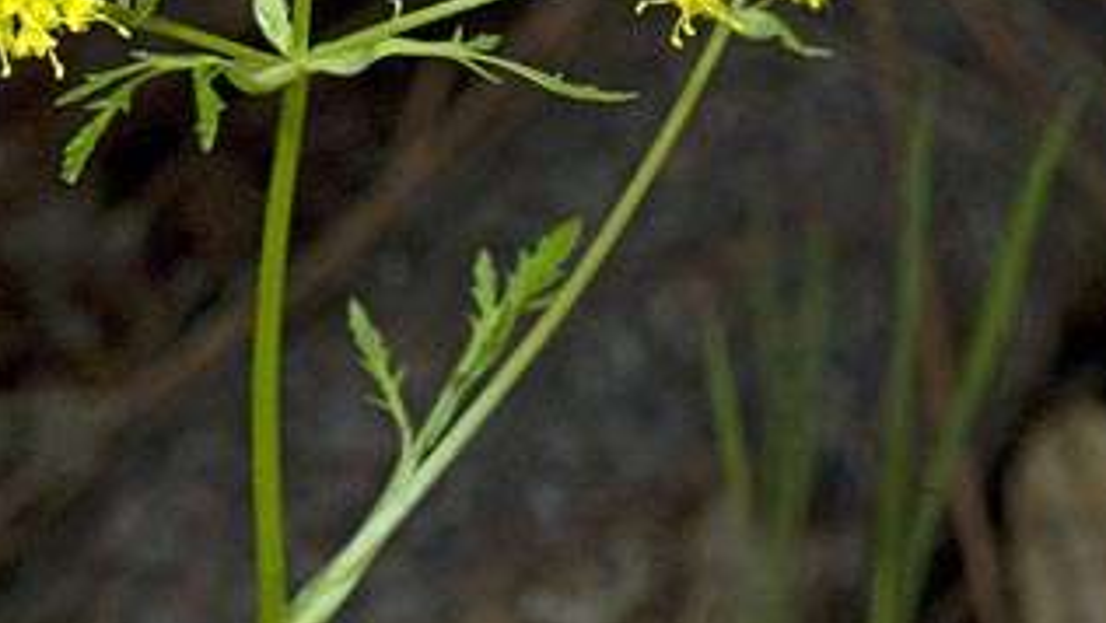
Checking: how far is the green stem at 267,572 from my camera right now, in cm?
I'd estimate 26.0 cm.
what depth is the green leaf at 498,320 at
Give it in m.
About 0.269 m from the camera.
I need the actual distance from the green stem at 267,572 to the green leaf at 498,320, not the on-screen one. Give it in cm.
Approximately 2.2 cm.
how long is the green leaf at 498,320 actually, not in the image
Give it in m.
Roughly 0.016 m.
